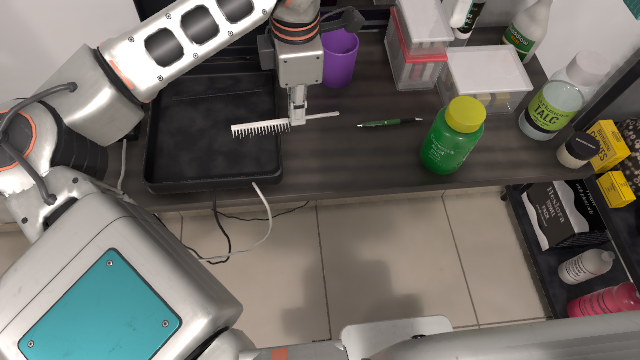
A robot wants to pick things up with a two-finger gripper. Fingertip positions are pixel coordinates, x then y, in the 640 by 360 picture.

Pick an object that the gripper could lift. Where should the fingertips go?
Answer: [[436, 111], [484, 135]]

